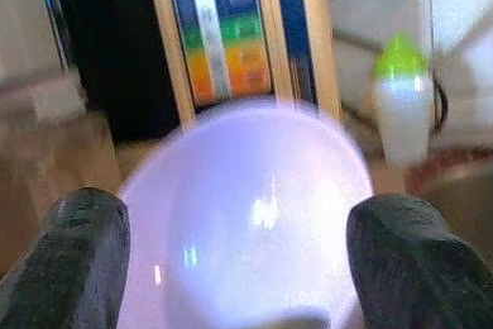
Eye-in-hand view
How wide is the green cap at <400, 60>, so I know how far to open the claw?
~3.9 centimetres.

